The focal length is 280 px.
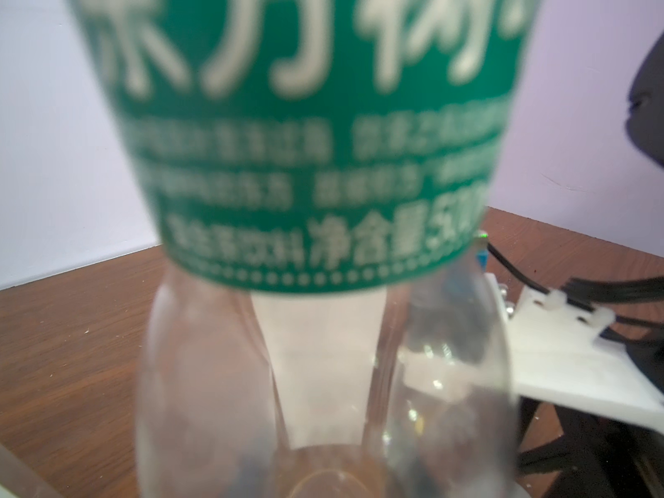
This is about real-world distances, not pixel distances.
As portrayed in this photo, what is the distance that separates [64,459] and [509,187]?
73.3 centimetres

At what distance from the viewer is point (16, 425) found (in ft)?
0.649

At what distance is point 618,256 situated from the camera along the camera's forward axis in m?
0.449

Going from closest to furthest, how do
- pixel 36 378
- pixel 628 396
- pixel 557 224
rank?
1. pixel 628 396
2. pixel 36 378
3. pixel 557 224

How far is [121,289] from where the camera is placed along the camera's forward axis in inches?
13.55

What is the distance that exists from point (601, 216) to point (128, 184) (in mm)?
797

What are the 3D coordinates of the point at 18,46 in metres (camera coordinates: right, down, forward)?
(-0.379, -0.228, 0.340)

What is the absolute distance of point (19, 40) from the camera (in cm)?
34.0

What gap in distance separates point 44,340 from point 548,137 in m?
0.780

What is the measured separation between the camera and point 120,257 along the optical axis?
1.330 ft

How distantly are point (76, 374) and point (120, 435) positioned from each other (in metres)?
0.089

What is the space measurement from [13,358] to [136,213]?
270 mm

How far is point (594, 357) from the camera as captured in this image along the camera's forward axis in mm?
122

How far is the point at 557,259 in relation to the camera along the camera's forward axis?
43.4 centimetres

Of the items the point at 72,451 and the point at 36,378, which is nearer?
the point at 72,451

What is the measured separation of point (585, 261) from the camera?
433 mm

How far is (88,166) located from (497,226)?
2.241ft

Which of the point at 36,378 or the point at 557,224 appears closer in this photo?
the point at 36,378

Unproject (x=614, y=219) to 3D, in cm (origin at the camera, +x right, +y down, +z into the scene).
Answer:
(47.0, -4.5, 48.8)

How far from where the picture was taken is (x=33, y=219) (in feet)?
1.278

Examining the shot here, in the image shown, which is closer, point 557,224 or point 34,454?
point 34,454

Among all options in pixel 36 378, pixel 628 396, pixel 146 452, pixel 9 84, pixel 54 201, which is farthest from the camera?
pixel 54 201

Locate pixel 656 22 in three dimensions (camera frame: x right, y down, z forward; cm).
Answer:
(44.0, -28.9, 42.2)
